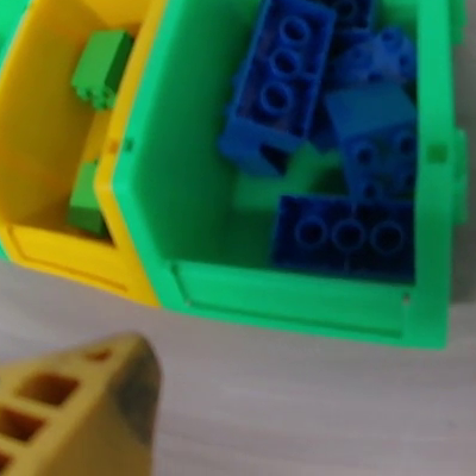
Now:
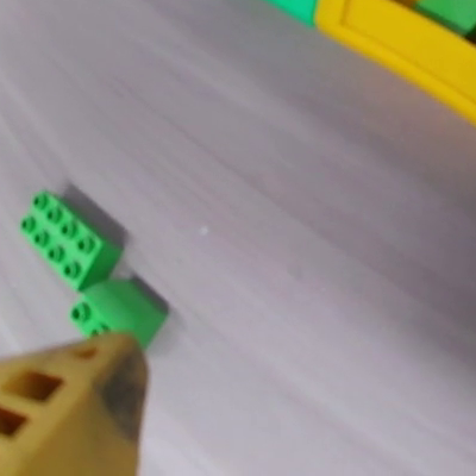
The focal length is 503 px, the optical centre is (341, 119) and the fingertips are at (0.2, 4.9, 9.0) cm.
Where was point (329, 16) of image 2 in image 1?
[14, 255]
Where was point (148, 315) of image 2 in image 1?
out of view
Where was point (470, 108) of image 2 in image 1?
[107, 288]
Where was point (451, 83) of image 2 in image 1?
[89, 273]
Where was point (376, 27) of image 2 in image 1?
[40, 252]
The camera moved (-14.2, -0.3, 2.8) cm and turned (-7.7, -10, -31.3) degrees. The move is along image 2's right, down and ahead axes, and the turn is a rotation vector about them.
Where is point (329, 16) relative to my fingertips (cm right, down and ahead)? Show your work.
Match in image 1: (14, 255)
Lens distortion: too large to triangulate
Estimated depth ≈ 23.0 cm
Right of the camera = (x - centre x) · depth / focal length = (329 - 341) · 23.0 / 503 = -0.5 cm
Down from the camera = (y - centre y) · depth / focal length = (16 - 119) · 23.0 / 503 = -4.7 cm
From the fingertips = (right, down, depth) - fingertips = (-0.5, -4.7, 23.0) - (0.2, 4.9, 9.0) = (-0.7, -9.6, 14.0) cm
Between the fingers? no
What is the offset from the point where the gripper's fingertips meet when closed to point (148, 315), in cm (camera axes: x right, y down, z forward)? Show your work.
Match in image 1: out of view, so can't triangulate
Estimated depth ≈ 21.7 cm
Right of the camera ≈ -9.4 cm
Down from the camera ≈ 9.6 cm
From the fingertips = (right, down, depth) - fingertips = (-9.4, 9.6, 21.7) - (0.2, 4.9, 9.0) = (-9.6, 4.7, 12.7) cm
Between the fingers? no
